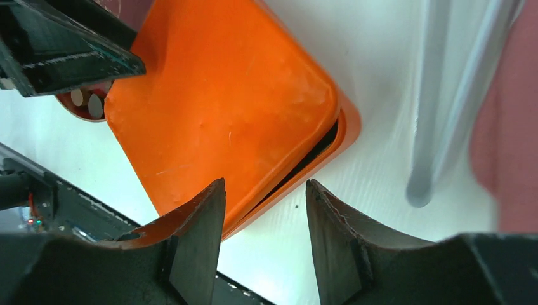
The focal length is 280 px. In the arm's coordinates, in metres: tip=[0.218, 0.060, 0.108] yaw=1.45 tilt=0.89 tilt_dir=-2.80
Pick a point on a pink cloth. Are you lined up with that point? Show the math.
Pink cloth: pixel (505, 133)
Where the gripper would land, going straight down: (294, 172)
Gap right in the picture ~ 0.116 m
Gap up in the picture ~ 0.028 m
Picture right, in the arm's axes = (cos(yaw), sin(yaw)) = (cos(1.45), sin(1.45)) = (0.121, 0.993)
Picture up, in the arm's axes = (-sin(yaw), cos(yaw)) = (-0.993, 0.121)
Move = gap right * picture right + gap up * picture up = 0.116 * (0.121, 0.993) + 0.028 * (-0.993, 0.121) = (-0.014, 0.119) m
Target = tip + move = (0.218, 0.060) + (-0.014, 0.119) = (0.204, 0.179) m
Length of the move = sqrt((-0.014)**2 + 0.119**2) = 0.120 m
Lined up (within 0.02 m)? 0.120 >= 0.02, so no
